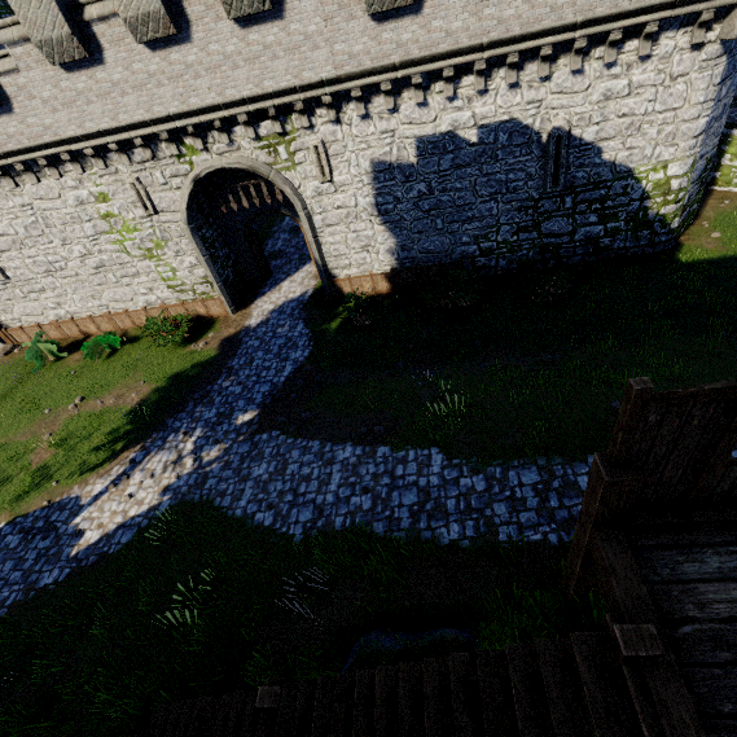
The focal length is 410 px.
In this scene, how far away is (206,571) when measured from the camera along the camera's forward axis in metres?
9.85

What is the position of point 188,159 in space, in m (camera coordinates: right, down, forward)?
(-6.70, -7.81, 15.57)

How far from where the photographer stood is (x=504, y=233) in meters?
16.8

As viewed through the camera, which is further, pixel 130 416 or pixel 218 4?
pixel 130 416

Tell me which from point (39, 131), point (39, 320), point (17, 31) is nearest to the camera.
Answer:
point (17, 31)

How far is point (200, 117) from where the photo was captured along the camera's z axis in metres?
14.2

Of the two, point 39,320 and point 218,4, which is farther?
point 39,320

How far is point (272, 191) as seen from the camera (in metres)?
18.7

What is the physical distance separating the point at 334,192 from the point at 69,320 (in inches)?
598

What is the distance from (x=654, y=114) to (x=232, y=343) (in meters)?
18.0

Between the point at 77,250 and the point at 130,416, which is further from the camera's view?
the point at 77,250

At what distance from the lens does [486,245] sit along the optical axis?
17185mm

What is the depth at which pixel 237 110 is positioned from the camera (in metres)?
14.0

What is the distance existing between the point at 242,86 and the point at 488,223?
10038 millimetres

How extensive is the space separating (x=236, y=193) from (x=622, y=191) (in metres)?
16.1

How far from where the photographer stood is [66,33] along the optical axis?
1234cm

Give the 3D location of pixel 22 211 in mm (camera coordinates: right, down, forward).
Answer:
(-14236, -6479, 17439)

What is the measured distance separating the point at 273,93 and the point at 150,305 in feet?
38.4

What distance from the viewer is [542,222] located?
53.6ft

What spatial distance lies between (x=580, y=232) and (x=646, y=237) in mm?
2735

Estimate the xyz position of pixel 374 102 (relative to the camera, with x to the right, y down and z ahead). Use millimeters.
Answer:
(246, -9037, 13917)

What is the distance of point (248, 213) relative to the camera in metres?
19.2

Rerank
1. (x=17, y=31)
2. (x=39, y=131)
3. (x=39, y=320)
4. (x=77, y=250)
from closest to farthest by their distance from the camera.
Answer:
(x=17, y=31), (x=39, y=131), (x=77, y=250), (x=39, y=320)
